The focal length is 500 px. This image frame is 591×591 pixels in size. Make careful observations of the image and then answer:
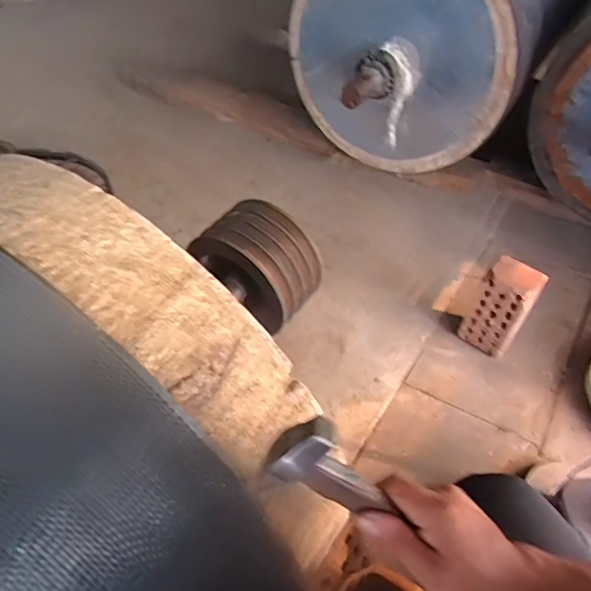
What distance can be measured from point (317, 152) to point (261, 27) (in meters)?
0.601

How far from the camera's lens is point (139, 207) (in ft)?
4.985

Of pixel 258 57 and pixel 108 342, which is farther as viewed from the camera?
pixel 258 57

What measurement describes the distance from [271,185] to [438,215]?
511 mm

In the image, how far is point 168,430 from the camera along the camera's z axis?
367mm

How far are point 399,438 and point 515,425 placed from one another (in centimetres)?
23.4

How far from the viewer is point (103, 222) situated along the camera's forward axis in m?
0.416

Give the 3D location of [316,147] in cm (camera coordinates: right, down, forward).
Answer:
(6.8, -48.0, 163.0)

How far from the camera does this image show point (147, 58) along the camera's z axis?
6.692 ft

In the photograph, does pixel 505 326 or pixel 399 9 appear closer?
pixel 505 326

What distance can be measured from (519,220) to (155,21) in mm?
1799

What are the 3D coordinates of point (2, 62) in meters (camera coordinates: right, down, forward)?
(-1.264, -1.006, 2.168)

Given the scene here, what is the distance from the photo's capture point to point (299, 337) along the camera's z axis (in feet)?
3.686

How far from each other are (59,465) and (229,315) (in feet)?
0.534

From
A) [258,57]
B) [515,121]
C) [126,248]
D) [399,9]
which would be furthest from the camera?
[258,57]

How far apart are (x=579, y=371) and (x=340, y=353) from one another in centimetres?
52.9

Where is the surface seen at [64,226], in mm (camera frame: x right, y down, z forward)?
(-186, -56, 405)

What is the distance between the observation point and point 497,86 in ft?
3.778

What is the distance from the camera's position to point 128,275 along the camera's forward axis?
39.6cm

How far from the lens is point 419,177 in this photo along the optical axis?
150.6 centimetres

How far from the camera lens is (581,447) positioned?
0.966 meters

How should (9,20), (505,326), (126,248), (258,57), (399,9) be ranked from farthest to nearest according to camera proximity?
(9,20)
(258,57)
(399,9)
(505,326)
(126,248)
